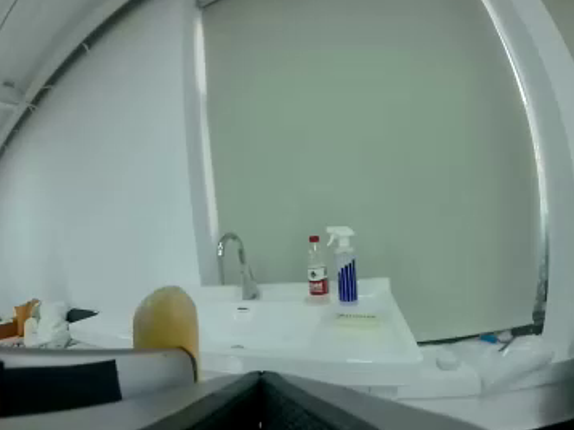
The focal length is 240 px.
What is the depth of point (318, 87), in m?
1.008
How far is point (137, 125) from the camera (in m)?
1.173
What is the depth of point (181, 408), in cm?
6.9
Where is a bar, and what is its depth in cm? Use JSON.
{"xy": [164, 320], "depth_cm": 11.1}
